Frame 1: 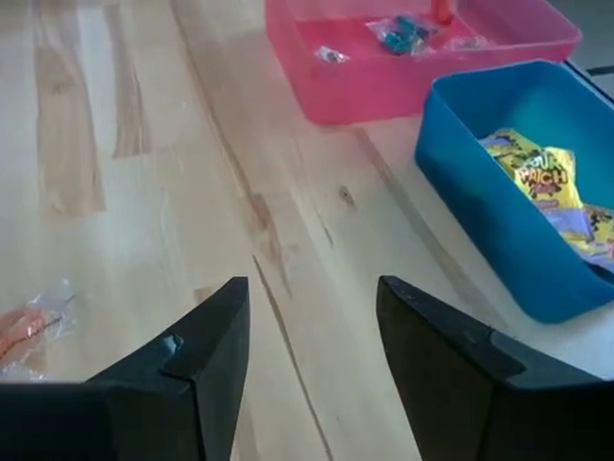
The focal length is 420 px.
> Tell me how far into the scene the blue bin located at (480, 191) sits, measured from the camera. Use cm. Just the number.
28.4
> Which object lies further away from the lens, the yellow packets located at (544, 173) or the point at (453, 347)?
yellow packets located at (544, 173)
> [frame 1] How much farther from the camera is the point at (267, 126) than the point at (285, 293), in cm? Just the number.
8.9
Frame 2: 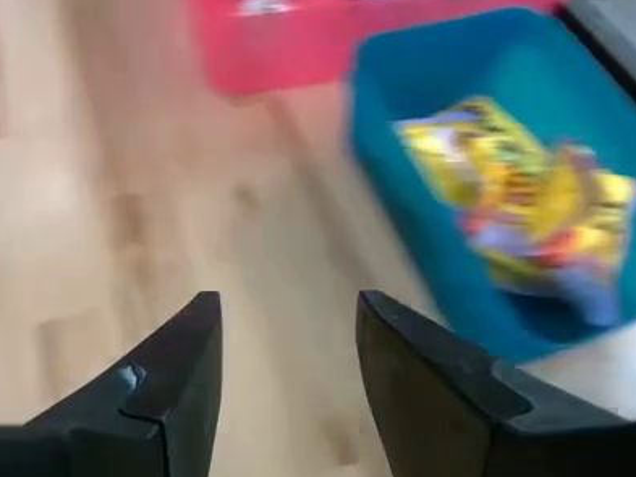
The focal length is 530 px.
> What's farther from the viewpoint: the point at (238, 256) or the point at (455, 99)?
point at (455, 99)
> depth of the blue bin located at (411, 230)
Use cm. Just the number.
28.2
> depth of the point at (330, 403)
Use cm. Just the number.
25.8
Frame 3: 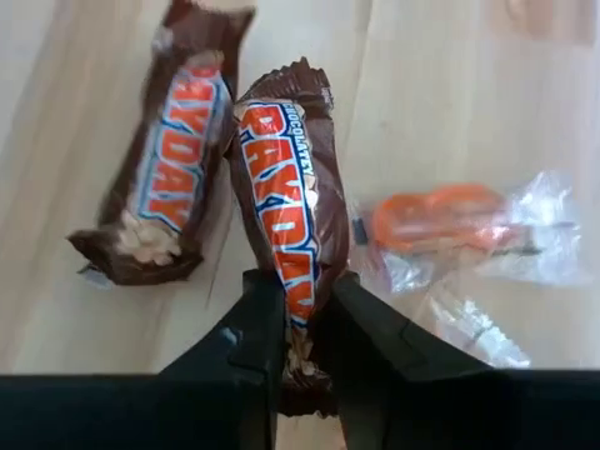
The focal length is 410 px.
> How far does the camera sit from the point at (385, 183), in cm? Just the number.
14.4
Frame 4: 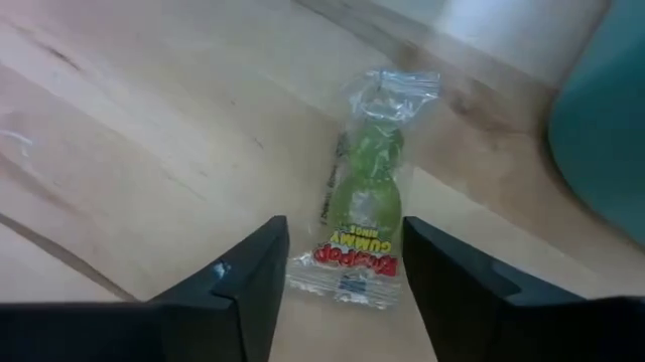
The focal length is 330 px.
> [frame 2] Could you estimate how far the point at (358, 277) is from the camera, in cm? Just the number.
29.4
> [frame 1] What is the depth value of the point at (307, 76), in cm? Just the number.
33.9
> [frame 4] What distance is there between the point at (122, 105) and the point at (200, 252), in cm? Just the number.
6.0
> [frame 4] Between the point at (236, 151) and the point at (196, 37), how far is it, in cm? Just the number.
4.7
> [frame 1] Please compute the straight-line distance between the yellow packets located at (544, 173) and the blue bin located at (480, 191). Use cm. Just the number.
4.9
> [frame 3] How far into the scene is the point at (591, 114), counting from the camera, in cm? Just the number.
15.6
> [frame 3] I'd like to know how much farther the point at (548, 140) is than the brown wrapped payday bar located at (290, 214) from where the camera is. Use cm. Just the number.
5.8
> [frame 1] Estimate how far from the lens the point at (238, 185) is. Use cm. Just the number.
31.5
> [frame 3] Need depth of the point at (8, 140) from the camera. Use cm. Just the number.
13.8
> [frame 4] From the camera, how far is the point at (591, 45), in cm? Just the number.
11.9
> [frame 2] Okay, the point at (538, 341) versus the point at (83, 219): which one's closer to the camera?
point at (538, 341)
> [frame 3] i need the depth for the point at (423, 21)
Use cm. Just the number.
16.2
